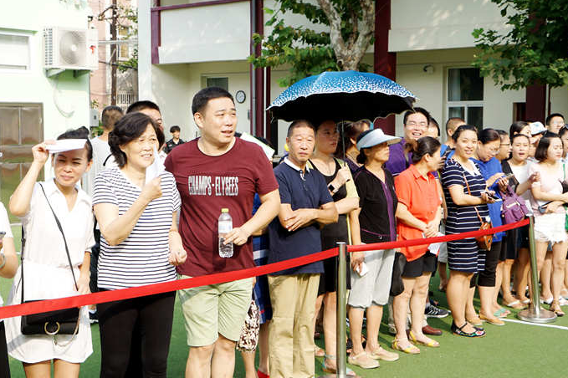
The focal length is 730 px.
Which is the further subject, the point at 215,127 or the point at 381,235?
the point at 381,235

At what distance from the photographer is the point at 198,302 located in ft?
13.6

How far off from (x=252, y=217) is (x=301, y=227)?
701 millimetres

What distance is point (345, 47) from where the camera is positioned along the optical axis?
1656 cm

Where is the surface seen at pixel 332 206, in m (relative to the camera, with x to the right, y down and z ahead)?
(0.33, 0.12, 5.03)

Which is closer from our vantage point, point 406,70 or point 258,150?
point 258,150

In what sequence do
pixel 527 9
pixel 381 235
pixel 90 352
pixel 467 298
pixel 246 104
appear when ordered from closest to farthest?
1. pixel 90 352
2. pixel 381 235
3. pixel 467 298
4. pixel 527 9
5. pixel 246 104

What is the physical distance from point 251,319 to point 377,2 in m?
13.8

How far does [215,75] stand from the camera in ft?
71.6

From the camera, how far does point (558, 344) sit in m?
6.43

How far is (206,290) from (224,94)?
1.14 meters

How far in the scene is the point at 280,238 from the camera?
492 cm

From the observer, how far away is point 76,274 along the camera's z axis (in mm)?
3795

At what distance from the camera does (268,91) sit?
65.4 feet

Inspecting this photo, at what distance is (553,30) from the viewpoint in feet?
39.2

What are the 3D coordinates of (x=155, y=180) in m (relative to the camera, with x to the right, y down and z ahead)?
(-0.67, -0.05, 3.80)

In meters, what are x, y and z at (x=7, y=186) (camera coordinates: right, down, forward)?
(-5.81, -0.06, 15.26)

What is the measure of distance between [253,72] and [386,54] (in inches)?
149

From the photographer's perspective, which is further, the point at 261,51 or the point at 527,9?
the point at 261,51

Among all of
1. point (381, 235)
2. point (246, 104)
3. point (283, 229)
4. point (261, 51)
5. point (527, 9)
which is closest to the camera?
point (283, 229)

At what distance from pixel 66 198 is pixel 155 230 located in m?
0.50

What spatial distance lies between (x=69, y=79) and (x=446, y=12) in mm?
8671

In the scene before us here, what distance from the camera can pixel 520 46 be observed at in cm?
1242
